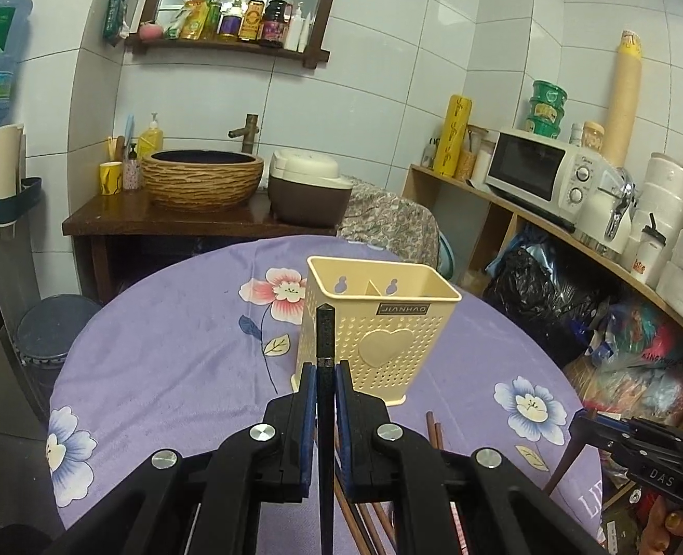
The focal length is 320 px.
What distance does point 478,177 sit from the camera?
112.4 cm

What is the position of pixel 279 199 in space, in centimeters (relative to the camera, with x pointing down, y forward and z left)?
(-20.7, 81.1, 16.1)

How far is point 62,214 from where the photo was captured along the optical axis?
24.26 inches

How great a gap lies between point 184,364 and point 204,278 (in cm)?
20.2

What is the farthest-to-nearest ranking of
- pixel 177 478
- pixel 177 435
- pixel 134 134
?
pixel 134 134, pixel 177 435, pixel 177 478

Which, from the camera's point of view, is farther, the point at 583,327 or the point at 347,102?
the point at 347,102

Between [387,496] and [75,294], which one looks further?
[75,294]

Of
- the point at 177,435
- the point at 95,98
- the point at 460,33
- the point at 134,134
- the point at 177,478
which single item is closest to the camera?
the point at 177,478

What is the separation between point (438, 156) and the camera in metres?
1.22

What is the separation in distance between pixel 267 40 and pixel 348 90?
401 millimetres

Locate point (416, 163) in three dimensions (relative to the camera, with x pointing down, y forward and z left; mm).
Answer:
(-526, 1384, -348)

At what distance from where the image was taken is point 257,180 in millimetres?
875

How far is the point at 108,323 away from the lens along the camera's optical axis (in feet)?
1.11

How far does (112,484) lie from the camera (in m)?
0.17

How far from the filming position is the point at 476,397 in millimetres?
384

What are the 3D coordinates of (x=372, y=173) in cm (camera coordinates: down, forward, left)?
(-45.4, 134.2, -13.9)

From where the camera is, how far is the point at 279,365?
0.36 m

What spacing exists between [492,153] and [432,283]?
39.30 inches

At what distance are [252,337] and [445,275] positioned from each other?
1081 mm

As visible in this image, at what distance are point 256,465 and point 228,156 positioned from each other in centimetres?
110.3

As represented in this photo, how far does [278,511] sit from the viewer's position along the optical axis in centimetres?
20.7

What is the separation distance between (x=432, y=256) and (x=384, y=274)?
0.78 metres

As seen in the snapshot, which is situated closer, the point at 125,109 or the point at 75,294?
the point at 75,294
